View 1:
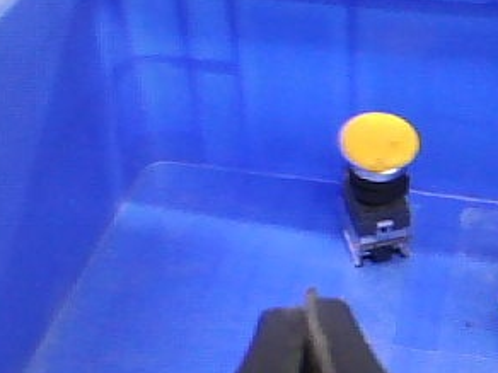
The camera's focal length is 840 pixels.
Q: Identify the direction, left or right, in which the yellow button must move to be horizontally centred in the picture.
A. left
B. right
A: A
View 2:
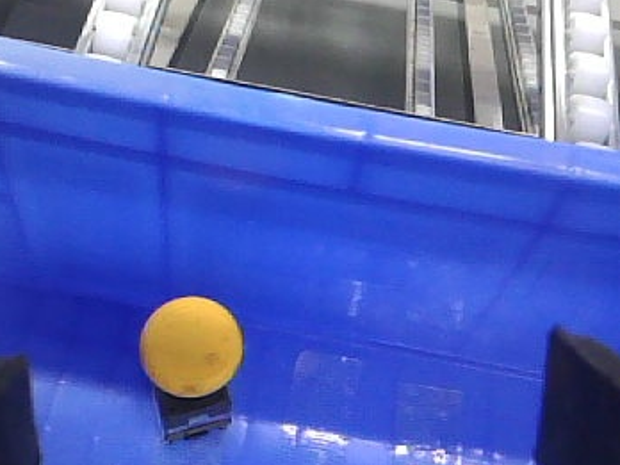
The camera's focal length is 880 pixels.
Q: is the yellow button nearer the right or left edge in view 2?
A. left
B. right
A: A
